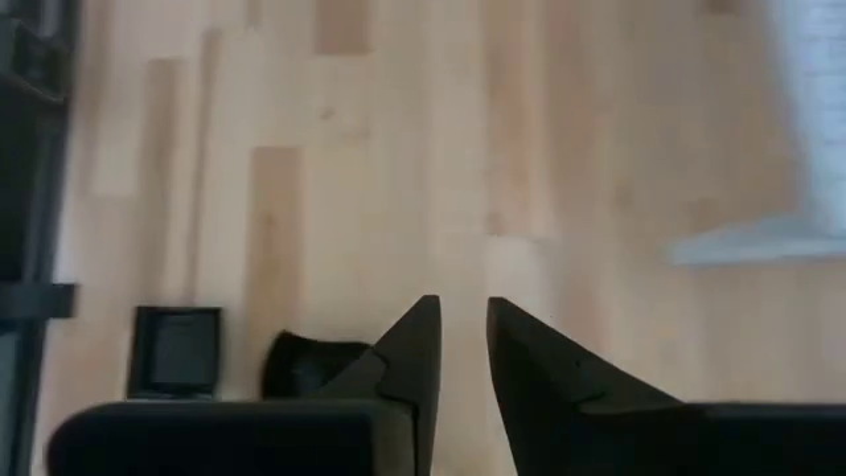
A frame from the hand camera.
fingertips to the single square plate at (179, 351) along approach axis: 6 in
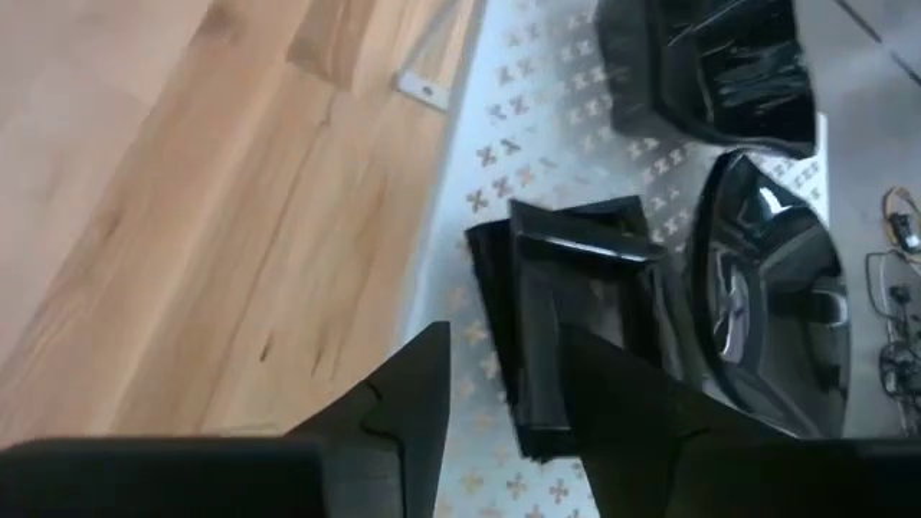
fingertips to the white perforated metal rack at (502, 130) along approach axis: 3 in
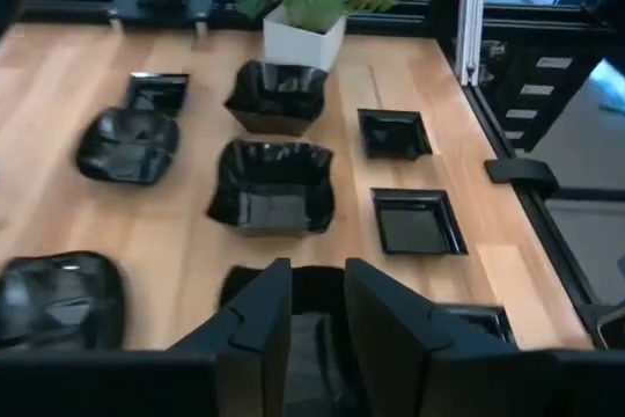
fingertips to the plate at (311, 289) along approach axis: 5 in
